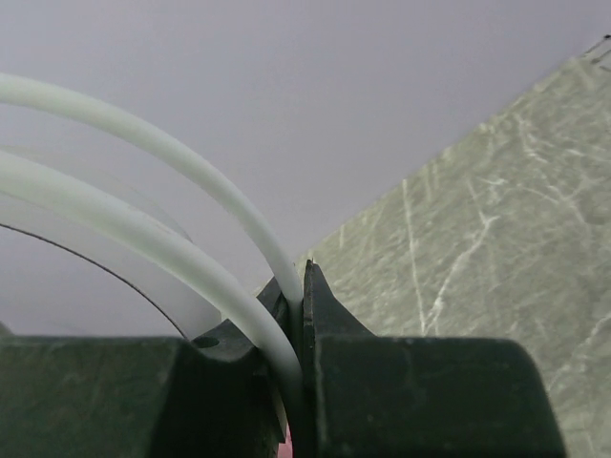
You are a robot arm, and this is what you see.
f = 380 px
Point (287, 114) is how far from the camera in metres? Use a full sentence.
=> From where the picture was taken, point (287, 114) is about 0.611 meters away.
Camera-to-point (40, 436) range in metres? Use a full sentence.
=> Relative to the camera, point (40, 436) sits at a depth of 0.029 meters.
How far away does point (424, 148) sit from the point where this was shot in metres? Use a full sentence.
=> The camera's distance to point (424, 148) comes out to 0.678 meters.
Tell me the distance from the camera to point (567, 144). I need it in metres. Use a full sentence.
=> In camera coordinates, point (567, 144) has a depth of 0.513 meters.
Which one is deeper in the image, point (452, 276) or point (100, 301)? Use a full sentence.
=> Between point (100, 301) and point (452, 276), the more distant from the lens is point (100, 301).
